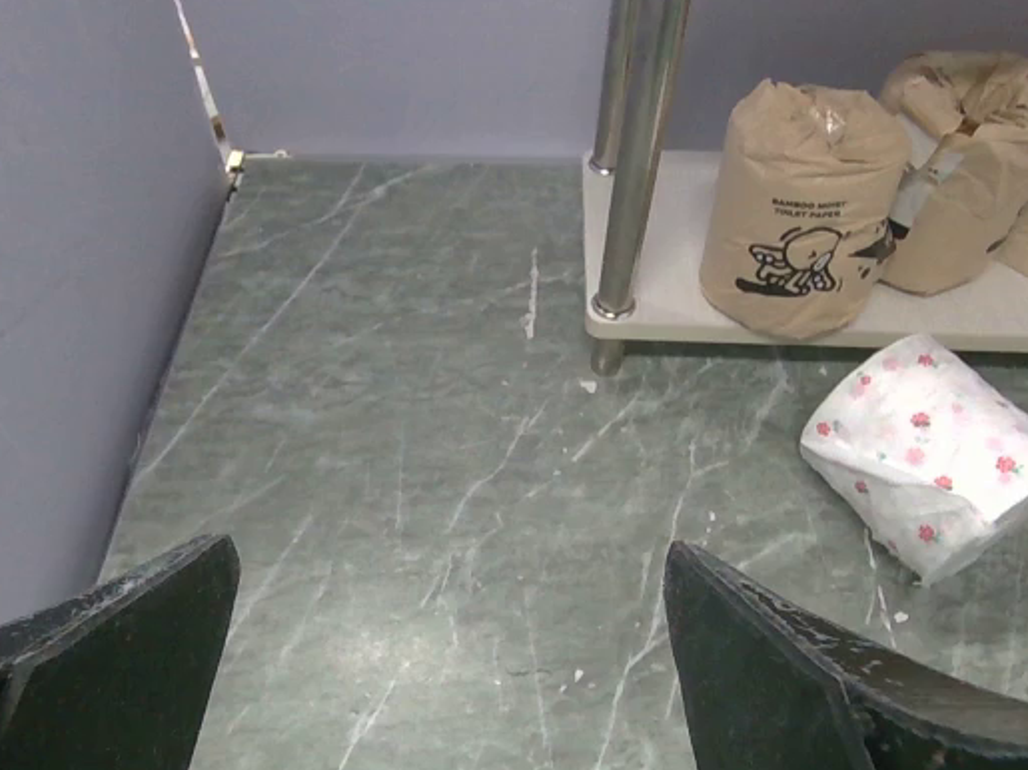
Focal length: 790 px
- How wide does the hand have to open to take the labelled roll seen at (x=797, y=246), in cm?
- About 10.3 cm, judging by the image.
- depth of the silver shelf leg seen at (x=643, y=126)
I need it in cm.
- Its depth is about 42.7 cm.
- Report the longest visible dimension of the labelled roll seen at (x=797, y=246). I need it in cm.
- It comes to about 15.1 cm.
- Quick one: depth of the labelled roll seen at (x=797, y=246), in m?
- 0.465 m from the camera.
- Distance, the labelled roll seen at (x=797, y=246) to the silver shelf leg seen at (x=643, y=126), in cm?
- I'd say 12.0 cm.
